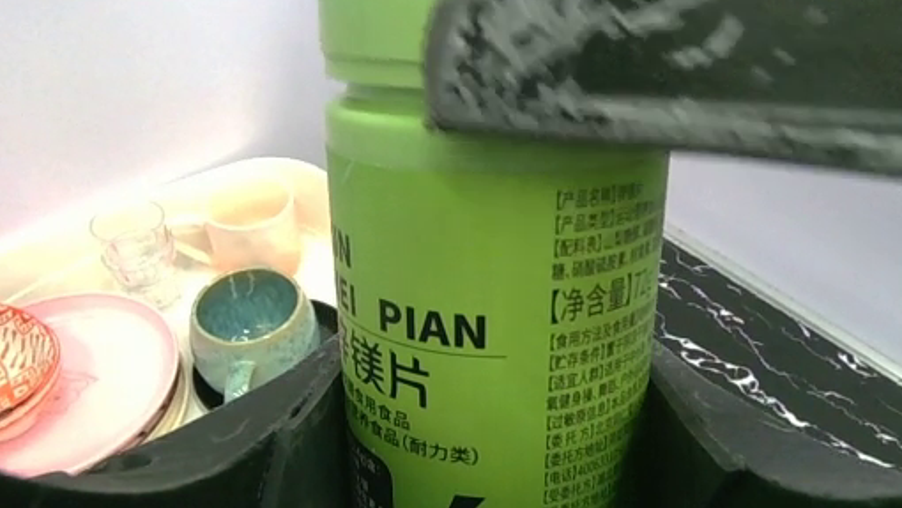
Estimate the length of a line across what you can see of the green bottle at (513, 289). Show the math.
Physical size ≈ 4.5 cm
Edges: (338, 298), (657, 282)
Apparent size = √((657 - 338)² + (298 - 282)²) = 319 px
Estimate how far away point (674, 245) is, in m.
0.810
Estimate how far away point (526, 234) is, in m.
0.081
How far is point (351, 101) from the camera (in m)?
0.085
